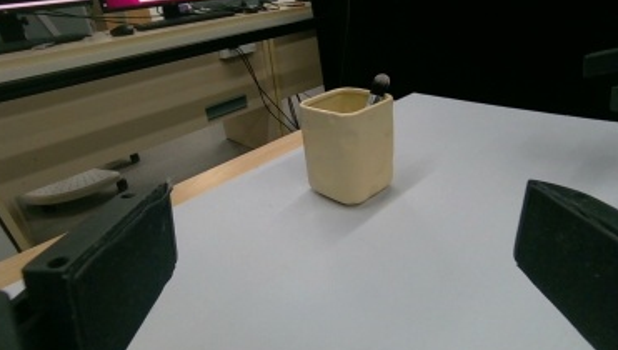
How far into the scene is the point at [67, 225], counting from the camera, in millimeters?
1595 millimeters
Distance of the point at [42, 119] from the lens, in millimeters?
1189 millimeters
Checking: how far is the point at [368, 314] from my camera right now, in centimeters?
27.5 centimeters
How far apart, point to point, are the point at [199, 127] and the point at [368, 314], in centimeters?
144.6 centimeters
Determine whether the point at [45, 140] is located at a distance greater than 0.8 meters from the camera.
yep
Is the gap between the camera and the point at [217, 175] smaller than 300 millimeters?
nope
